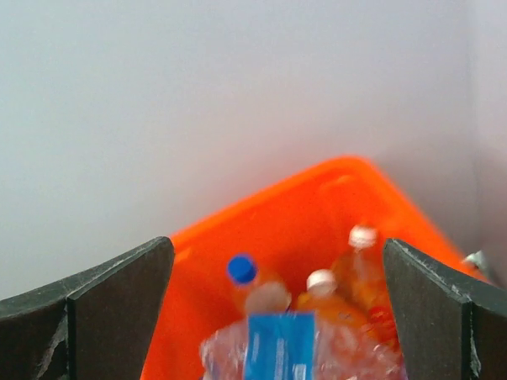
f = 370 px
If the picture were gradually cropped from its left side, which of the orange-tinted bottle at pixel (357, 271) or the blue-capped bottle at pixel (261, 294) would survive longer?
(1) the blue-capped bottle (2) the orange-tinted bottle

2

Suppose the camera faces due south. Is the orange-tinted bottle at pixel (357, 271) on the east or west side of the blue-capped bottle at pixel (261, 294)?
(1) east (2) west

2

